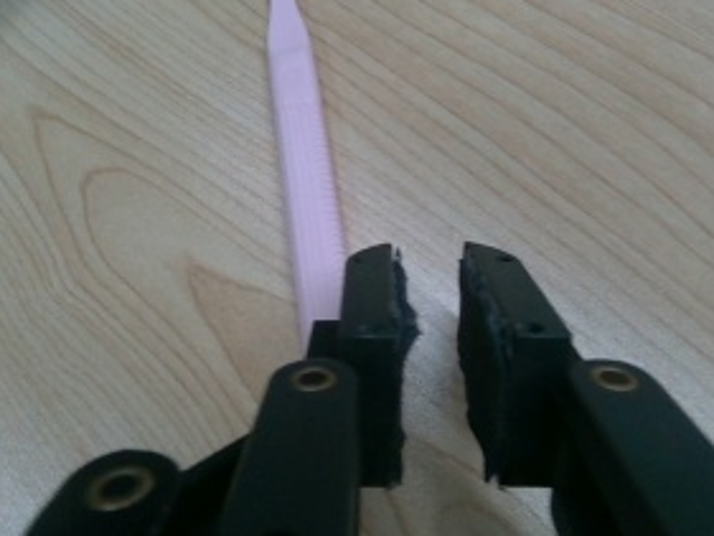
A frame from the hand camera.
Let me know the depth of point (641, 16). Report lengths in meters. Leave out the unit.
0.152
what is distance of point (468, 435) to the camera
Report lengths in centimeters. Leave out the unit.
11.3
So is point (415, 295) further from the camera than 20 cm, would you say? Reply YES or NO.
NO.
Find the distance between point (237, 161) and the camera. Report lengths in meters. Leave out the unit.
0.145
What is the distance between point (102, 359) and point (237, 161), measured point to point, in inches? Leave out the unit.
2.3
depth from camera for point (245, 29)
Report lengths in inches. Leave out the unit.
6.4
